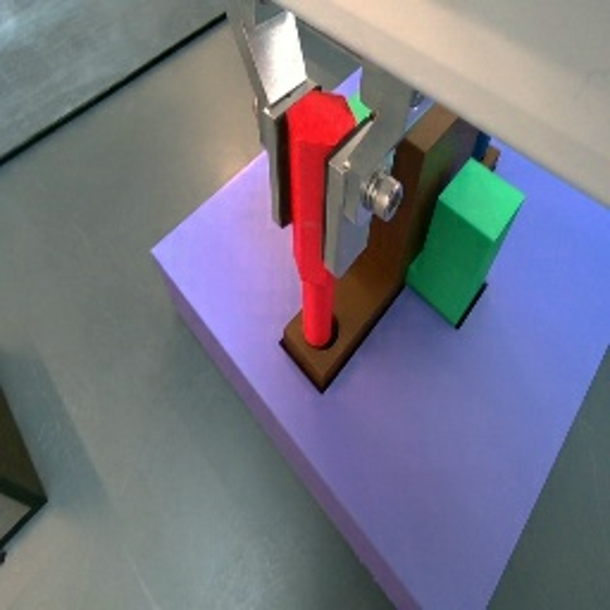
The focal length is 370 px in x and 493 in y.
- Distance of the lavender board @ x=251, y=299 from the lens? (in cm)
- 22.0 centimeters
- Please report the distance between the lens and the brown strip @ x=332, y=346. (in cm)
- 19.5 centimeters
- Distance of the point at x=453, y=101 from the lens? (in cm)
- 6.7 centimeters
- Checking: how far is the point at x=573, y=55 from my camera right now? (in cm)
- 5.3 centimeters
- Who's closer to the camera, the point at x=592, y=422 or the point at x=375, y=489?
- The point at x=375, y=489
